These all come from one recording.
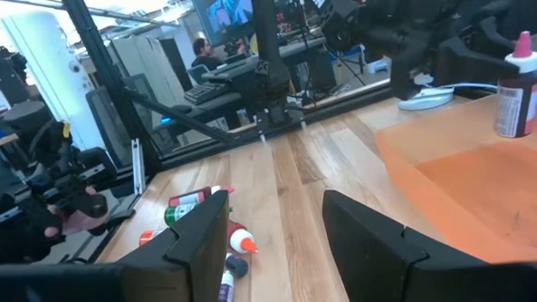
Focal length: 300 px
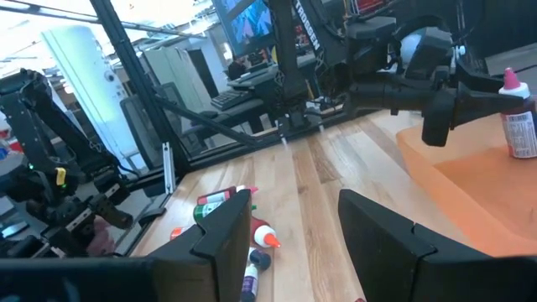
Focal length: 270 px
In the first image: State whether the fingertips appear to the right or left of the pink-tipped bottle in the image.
left

